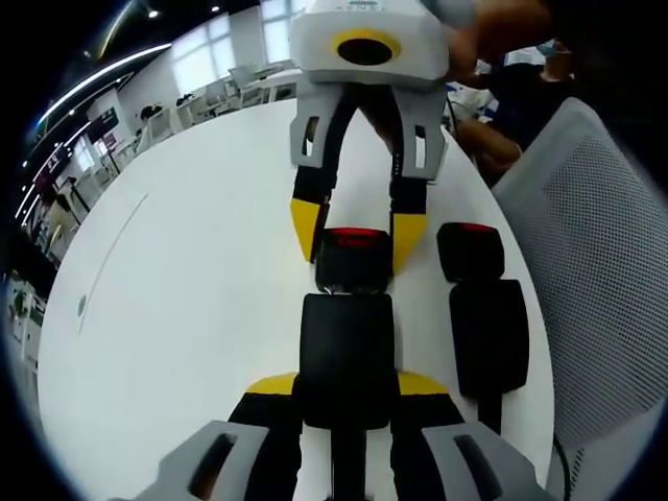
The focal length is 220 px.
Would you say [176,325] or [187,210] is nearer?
[176,325]

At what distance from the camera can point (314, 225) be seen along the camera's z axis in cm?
15.3

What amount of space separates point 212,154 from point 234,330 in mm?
342

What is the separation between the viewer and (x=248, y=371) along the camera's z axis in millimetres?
128

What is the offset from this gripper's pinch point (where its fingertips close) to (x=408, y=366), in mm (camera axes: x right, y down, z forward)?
(37, 5, 12)

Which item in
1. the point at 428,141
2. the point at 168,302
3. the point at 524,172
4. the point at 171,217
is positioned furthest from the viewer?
the point at 171,217

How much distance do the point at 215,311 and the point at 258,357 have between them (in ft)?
0.178

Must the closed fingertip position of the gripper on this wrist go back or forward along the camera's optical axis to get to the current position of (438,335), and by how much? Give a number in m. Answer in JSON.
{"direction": "forward", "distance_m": 0.022}

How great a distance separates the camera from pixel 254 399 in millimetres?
75

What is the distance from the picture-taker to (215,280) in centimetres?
16.8

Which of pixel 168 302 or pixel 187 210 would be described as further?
pixel 187 210

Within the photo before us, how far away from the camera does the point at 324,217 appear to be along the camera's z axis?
0.157 metres

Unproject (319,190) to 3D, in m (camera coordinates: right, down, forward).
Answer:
(-0.017, -0.052, 0.143)

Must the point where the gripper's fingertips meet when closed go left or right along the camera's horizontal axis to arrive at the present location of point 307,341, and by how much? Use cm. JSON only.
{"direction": "left", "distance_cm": 2.3}

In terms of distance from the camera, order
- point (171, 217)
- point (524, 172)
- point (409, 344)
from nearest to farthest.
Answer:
point (409, 344)
point (524, 172)
point (171, 217)

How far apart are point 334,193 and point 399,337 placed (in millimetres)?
154

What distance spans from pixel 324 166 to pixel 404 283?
0.101 m

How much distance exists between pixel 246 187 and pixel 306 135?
140 millimetres

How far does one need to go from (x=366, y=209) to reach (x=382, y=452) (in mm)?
197

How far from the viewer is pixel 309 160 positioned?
136 millimetres

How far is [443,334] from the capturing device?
137mm

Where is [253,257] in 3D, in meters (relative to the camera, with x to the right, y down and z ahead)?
(-0.079, -0.009, 0.179)

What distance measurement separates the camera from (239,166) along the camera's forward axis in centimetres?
27.2

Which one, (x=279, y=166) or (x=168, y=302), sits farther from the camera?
(x=279, y=166)

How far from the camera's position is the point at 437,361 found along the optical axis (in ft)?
0.418

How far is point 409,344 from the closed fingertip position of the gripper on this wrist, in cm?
4.4

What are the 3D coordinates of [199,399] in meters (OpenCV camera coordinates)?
(-0.104, 0.095, 0.114)
